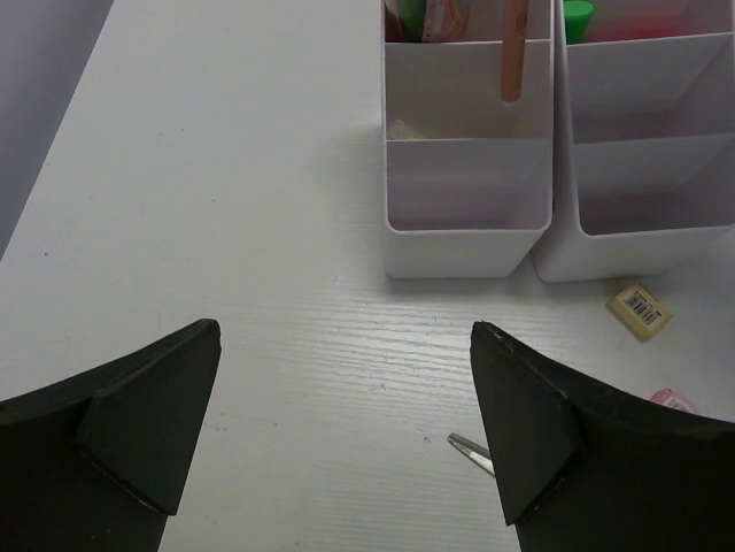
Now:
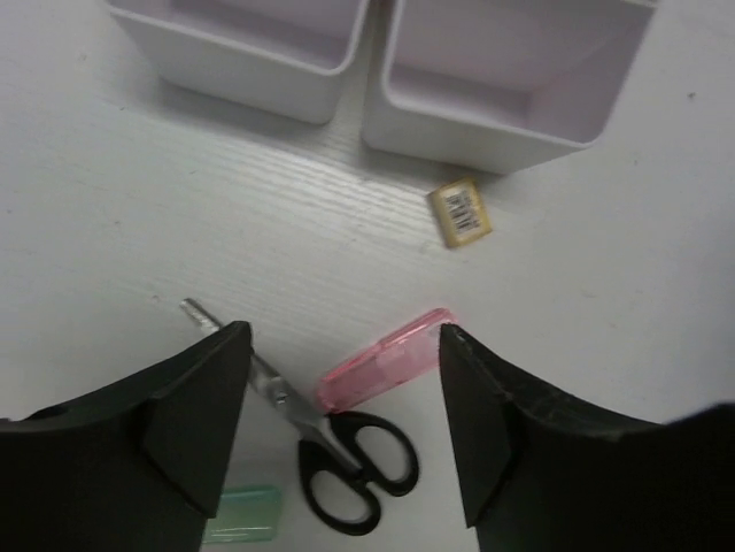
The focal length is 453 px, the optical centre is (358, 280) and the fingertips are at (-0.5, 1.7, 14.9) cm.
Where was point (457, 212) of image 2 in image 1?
[638, 309]
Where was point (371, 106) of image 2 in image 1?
[551, 248]
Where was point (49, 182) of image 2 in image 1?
[328, 367]
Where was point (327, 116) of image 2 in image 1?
[513, 268]
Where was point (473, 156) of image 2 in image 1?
[635, 264]
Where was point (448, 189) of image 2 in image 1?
[623, 294]
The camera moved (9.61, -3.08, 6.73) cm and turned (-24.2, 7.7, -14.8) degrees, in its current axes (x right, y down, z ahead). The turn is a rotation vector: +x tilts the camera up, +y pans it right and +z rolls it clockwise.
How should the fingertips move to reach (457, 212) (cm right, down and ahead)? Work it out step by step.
Match in image 1: (638, 309)
Lens distortion: small
With the camera's turn undone = (638, 309) rotated by (24.2, -7.7, 14.8) degrees = (575, 180)
Parallax in x = 575 − 457 = 118 px
Pixels from centre = 575 − 358 = 217 px
Depth = (focal length × move right − pixels from centre × move ahead) / parallax = (453 × 9.61 − 217 × 6.73) / 118 = (4353.33 − 1460.41) / 118 = 2892.92 / 118 = 24.5 cm
Right of the camera = (x − centre x) × depth / focal length = (457 − 358) × 24.5 / 453 = 5.4 cm
Down from the camera = (y − centre y) × depth / focal length = (212 − 280) × 24.5 / 453 = -3.7 cm
Offset = (right, down, depth) − fingertips = (5.4, -3.7, 24.5) − (-0.5, 1.7, 14.9) = (5.9, -5.4, 9.6) cm
Between the fingers? no
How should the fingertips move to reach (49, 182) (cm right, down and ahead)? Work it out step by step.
Match in image 1: (328, 367)
Lens distortion: small
With the camera's turn undone = (328, 367) rotated by (24.2, -7.7, 14.8) degrees = (268, 155)
Parallax in x = 268 − 49 = 219 px
Pixels from centre = 268 − 358 = -90 px
Depth = (focal length × move right − pixels from centre × move ahead) / parallax = (453 × 9.61 − (-90) × 6.73) / 219 = (4353.33 − (-605.7)) / 219 = 4959.03 / 219 = 22.6 cm
Right of the camera ≈ -15.7 cm
Down from the camera ≈ -5.0 cm
Offset = (right, down, depth) − fingertips = (-15.7, -5.0, 22.6) − (-0.5, 1.7, 14.9) = (-15.2, -6.7, 7.7) cm
Between the fingers? no
